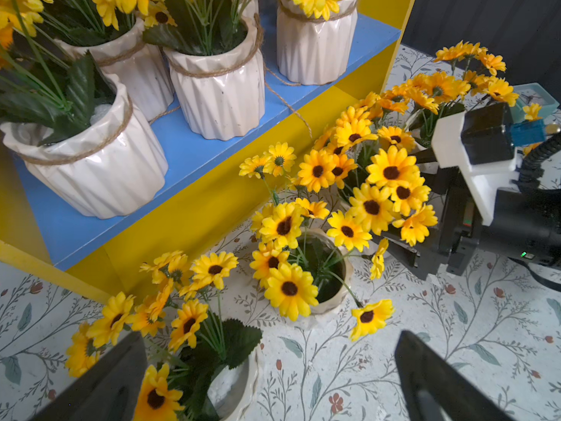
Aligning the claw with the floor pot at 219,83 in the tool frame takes 1.7 inches to the left and 2.8 inches up.
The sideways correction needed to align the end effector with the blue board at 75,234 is 6.5 inches to the left.
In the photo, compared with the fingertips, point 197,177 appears higher.
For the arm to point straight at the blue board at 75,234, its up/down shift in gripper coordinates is 1.4 inches down.
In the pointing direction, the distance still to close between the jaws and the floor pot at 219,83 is 6.9 inches.
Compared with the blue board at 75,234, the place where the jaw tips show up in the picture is lower.
